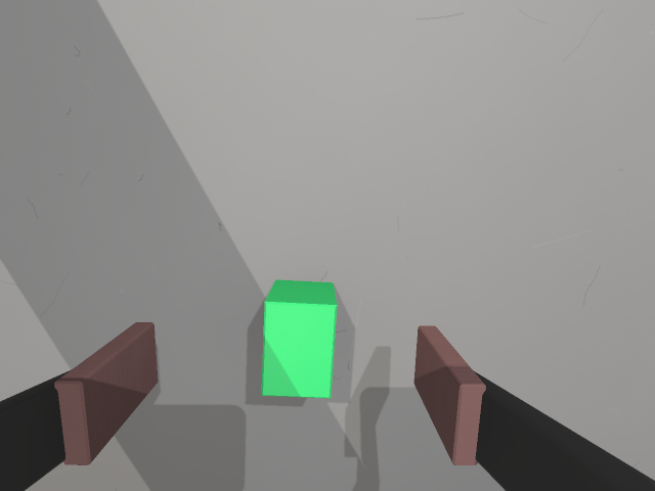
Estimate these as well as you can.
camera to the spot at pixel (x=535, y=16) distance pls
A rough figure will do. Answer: approx. 13 cm
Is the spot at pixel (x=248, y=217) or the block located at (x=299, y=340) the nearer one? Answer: the block located at (x=299, y=340)
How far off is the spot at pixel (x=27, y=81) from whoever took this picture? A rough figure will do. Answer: approx. 13 cm
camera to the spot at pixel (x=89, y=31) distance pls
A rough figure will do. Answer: approx. 13 cm
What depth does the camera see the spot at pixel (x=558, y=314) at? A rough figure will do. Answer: approx. 15 cm
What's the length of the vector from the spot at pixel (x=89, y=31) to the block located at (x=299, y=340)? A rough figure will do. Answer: approx. 14 cm
